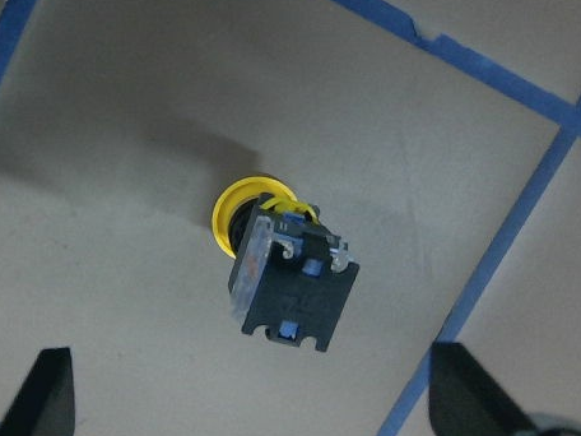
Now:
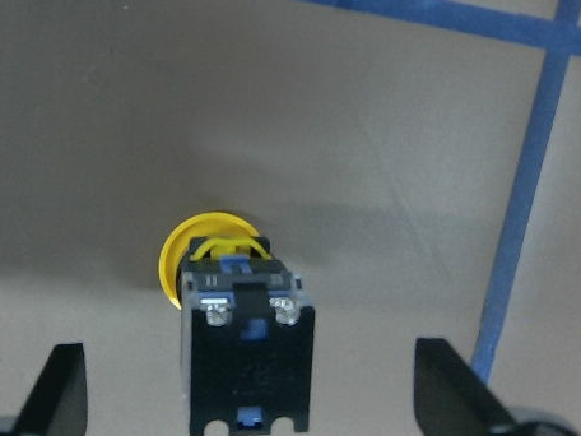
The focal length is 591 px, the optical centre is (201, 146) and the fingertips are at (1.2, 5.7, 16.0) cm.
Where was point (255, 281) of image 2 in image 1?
[319, 235]
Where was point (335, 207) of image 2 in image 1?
[361, 200]
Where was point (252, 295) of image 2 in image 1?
[317, 243]
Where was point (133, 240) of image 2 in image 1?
[198, 183]
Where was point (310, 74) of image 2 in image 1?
[377, 92]
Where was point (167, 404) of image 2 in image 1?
[186, 318]
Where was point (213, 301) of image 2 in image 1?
[287, 241]
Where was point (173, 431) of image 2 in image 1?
[184, 339]
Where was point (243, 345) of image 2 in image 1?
[301, 277]
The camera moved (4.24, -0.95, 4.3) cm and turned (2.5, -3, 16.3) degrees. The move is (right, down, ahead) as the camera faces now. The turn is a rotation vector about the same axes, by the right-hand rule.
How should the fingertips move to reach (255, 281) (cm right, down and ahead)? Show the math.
Match in image 1: (319, 235)
Lens distortion: small
Without the rotation = (319, 235) rotated by (-2.5, 3, -16.3) degrees = (376, 221)
Shift in x = 376 - 255 = 121 px
Pixels from centre = 376 - 201 = 175 px
Depth = (focal length × move right - pixels from centre × move ahead) / shift = (591 × 4.24 - 175 × 4.3) / 121 = (2505.84 - 752.5) / 121 = 1753.34 / 121 = 14.5 cm
Right of the camera = (x - centre x) × depth / focal length = (255 - 201) × 14.5 / 591 = 1.3 cm
Down from the camera = (y - centre y) × depth / focal length = (281 - 146) × 14.5 / 591 = 3.3 cm
From the fingertips = (right, down, depth) - fingertips = (1.3, 3.3, 14.5) - (1.2, 5.7, 16.0) = (0.1, -2.4, -1.5) cm
Between the fingers? no
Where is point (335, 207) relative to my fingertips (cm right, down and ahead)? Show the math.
Match in image 1: (361, 200)
Lens distortion: small
Without the rotation = (361, 200) rotated by (-2.5, 3, -16.3) degrees = (408, 174)
Shift in x = 408 - 335 = 73 px
Pixels from centre = 408 - 201 = 207 px
Depth = (focal length × move right - pixels from centre × move ahead) / shift = (591 × 4.24 - 207 × 4.3) / 73 = (2505.84 - 890.1) / 73 = 1615.74 / 73 = 22.1 cm
Right of the camera = (x - centre x) × depth / focal length = (335 - 201) × 22.1 / 591 = 5.0 cm
Down from the camera = (y - centre y) × depth / focal length = (207 - 146) × 22.1 / 591 = 2.3 cm
From the fingertips = (right, down, depth) - fingertips = (5.0, 2.3, 22.1) - (1.2, 5.7, 16.0) = (3.8, -3.4, 6.1) cm
Between the fingers? no
